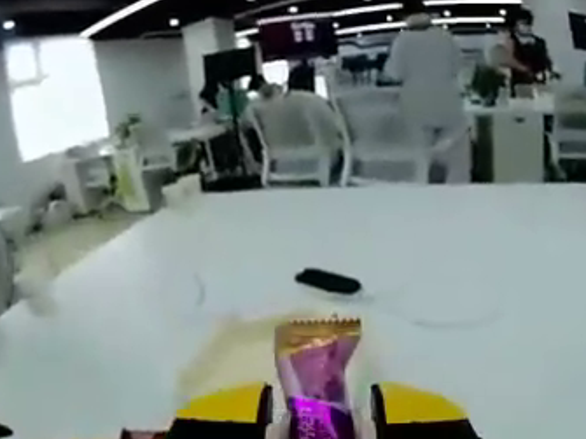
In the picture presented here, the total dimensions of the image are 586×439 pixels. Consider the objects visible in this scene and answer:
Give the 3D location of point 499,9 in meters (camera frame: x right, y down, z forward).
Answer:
(3.088, -3.229, 4.352)

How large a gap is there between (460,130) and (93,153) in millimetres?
4132

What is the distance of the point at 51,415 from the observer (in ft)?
1.189

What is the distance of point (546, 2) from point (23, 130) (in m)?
7.207

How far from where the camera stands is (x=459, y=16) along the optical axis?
4.579 metres

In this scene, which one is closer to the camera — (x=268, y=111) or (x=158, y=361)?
(x=158, y=361)

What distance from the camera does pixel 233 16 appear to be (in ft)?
17.861

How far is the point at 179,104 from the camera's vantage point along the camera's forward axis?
583.2 cm

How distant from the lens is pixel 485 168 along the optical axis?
8.308 ft

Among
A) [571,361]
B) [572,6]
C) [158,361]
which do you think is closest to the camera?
[571,361]

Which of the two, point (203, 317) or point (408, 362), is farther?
point (203, 317)

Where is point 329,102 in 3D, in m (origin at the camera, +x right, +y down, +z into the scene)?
(0.182, -0.600, 1.826)

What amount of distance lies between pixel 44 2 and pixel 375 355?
477.1cm

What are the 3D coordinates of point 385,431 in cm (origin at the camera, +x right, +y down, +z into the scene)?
(2.2, 5.2, 7.9)

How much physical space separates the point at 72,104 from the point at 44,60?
78.9 centimetres

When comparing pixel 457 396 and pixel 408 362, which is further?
pixel 408 362

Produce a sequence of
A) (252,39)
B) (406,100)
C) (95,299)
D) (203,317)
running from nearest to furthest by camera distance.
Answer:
(203,317)
(95,299)
(406,100)
(252,39)

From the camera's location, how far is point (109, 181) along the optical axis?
13.336 ft

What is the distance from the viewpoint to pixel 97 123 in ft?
15.497

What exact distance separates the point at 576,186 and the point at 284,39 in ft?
7.919

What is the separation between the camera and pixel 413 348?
0.409 metres

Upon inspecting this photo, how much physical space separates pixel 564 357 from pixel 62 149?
5.382 meters

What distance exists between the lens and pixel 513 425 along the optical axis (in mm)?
266
